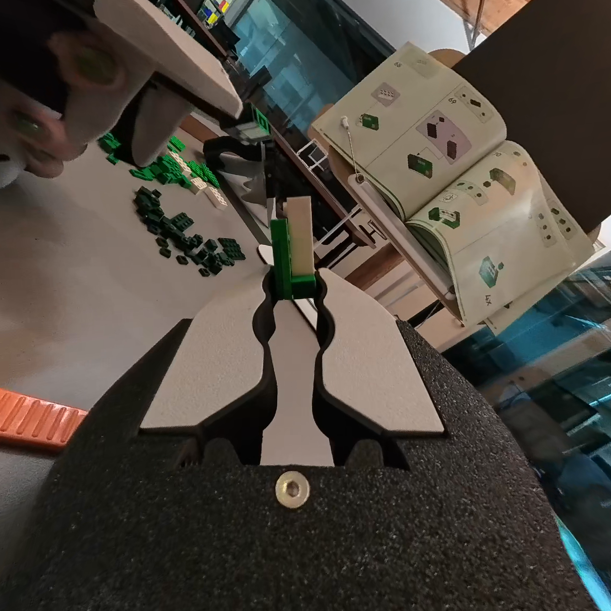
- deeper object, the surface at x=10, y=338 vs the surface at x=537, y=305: The surface at x=537, y=305
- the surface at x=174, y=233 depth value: 25 cm
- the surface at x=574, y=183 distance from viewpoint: 38 cm
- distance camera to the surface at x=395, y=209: 37 cm
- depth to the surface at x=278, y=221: 11 cm
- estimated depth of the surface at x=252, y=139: 15 cm
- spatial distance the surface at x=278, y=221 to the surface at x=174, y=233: 18 cm
